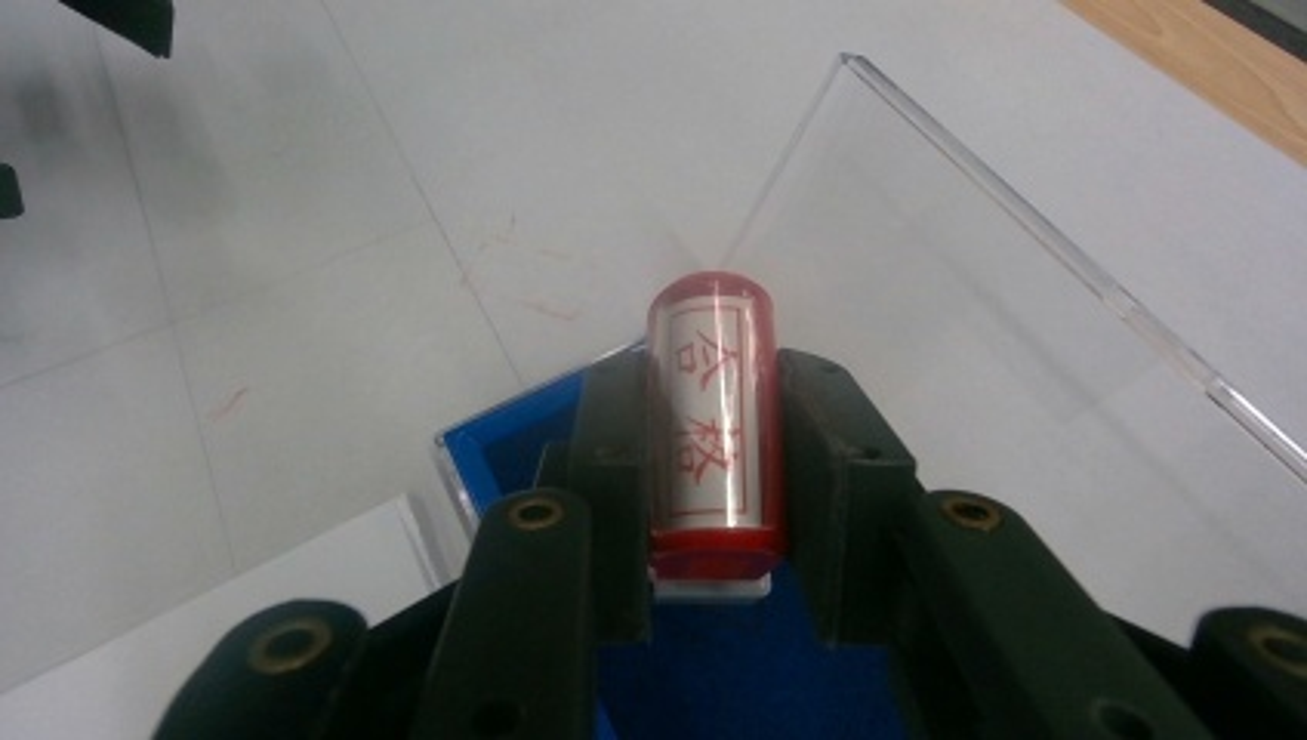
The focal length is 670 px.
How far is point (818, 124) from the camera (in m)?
0.156
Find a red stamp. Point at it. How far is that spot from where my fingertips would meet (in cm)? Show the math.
Where the fingertips would meet: pixel (704, 420), depth ≈ 11.2 cm
Red stamp: pixel (710, 408), depth ≈ 9.6 cm
Forward = object depth - fingertip depth = 9.6 - 11.2 = -1.6 cm
Right of the fingertips ≈ -0.1 cm
Down from the fingertips ≈ -0.3 cm
Straight-line distance = √(forward² + right² + down²) = √((-1.6)² + (-0.1)² + (-0.3)²) = 1.6 cm
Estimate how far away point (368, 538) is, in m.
0.178
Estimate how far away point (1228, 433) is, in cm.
19.8
